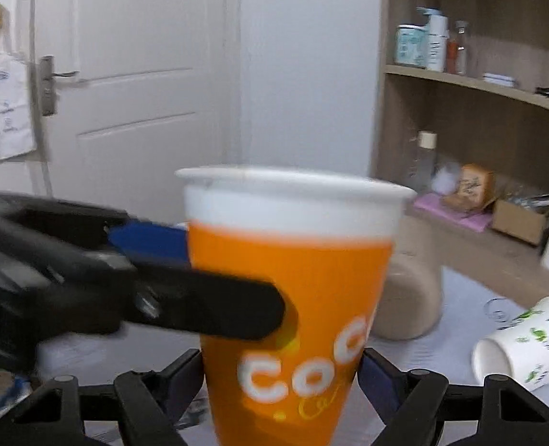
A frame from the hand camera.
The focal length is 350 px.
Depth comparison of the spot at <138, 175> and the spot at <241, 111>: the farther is the spot at <241, 111>.
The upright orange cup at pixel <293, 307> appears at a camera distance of 4.1 inches.
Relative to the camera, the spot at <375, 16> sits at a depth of 38.5 inches.
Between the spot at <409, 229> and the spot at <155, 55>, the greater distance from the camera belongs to the spot at <155, 55>.
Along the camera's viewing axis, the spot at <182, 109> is 52.9 inches out.
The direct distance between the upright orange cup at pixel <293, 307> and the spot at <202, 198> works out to 1.6 inches.
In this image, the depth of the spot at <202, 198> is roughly 3.8 inches.
